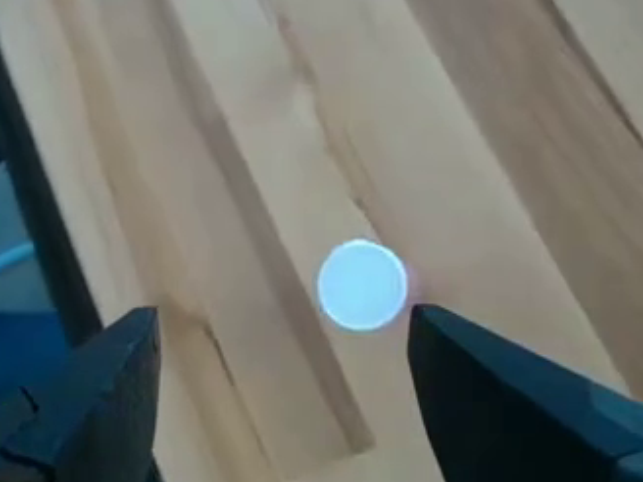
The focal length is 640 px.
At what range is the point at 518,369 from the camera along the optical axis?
0.085m

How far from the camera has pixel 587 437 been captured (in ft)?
0.219

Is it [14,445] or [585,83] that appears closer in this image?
[14,445]

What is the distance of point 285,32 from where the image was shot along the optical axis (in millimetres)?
272

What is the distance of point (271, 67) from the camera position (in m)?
0.273

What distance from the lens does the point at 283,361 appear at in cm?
26.8

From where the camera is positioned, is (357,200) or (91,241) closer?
(357,200)

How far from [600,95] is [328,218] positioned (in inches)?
4.27

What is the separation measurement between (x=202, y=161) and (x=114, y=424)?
0.705ft

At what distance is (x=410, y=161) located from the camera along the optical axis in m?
0.257

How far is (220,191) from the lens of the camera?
0.910 ft

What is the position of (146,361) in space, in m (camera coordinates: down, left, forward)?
(0.018, 0.026, 0.091)

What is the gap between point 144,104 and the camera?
28.9 centimetres

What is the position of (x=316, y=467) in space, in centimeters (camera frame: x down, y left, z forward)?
(9.2, 0.3, 26.3)

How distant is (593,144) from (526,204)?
31 millimetres

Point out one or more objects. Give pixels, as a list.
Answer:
- white round cap [359, 285]

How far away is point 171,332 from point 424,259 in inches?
4.52

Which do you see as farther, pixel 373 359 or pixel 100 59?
pixel 100 59
